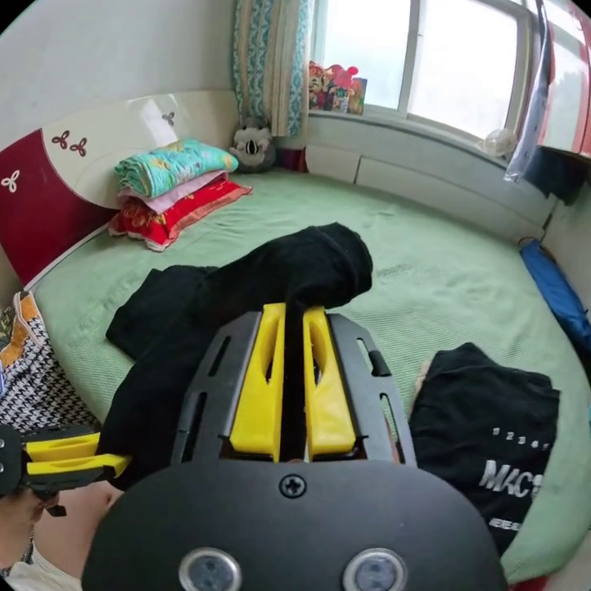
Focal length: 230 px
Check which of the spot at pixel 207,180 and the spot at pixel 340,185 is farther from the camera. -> The spot at pixel 340,185 is farther.
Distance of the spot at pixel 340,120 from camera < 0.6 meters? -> nope
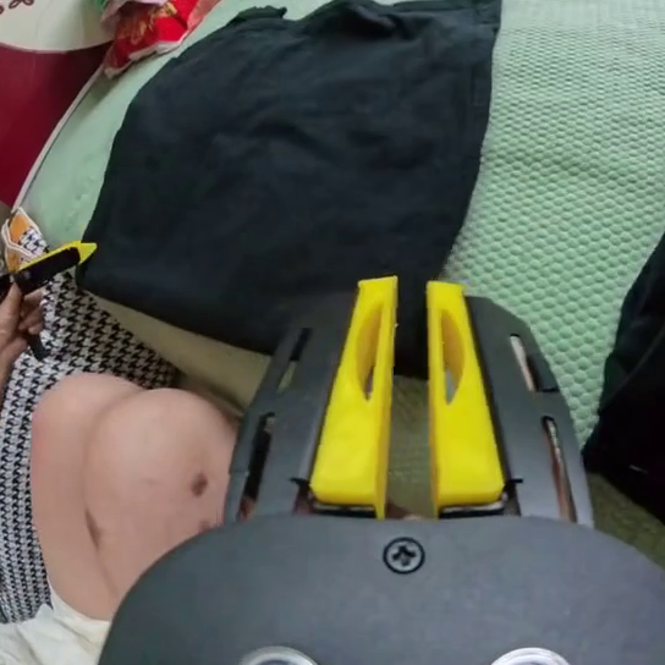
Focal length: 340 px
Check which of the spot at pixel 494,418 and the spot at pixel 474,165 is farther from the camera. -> The spot at pixel 474,165 is farther.
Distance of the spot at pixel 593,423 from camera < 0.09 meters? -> nope
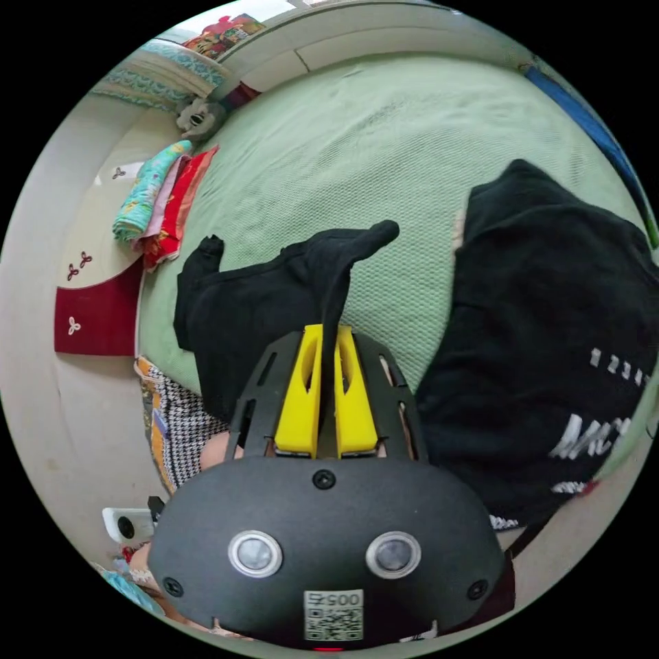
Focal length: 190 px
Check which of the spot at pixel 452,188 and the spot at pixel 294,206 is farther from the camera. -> The spot at pixel 294,206 is farther.
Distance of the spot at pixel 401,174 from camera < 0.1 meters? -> nope
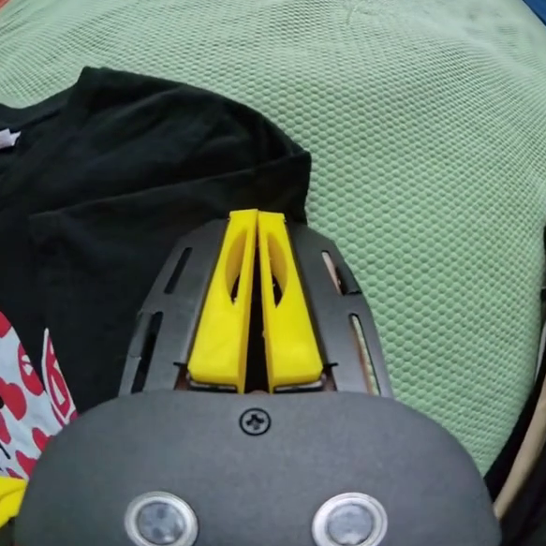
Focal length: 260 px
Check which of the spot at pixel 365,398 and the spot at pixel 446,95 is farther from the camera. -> The spot at pixel 446,95 is farther.
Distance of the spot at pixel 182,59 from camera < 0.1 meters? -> nope
